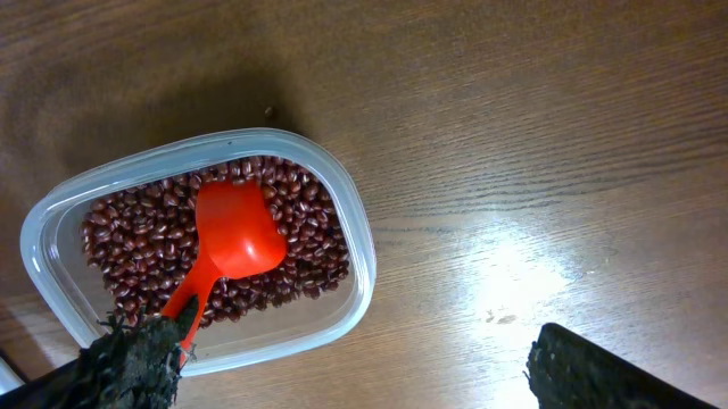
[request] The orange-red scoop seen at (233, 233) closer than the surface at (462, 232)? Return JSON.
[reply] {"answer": true}
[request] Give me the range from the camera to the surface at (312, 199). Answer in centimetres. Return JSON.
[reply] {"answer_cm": 19.2}
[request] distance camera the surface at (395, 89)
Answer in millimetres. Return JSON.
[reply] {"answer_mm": 219}
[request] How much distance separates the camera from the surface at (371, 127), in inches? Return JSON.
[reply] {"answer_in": 8.9}
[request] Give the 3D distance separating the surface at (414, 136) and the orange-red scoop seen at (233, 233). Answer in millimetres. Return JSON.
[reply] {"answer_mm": 121}
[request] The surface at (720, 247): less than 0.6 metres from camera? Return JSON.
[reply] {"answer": true}
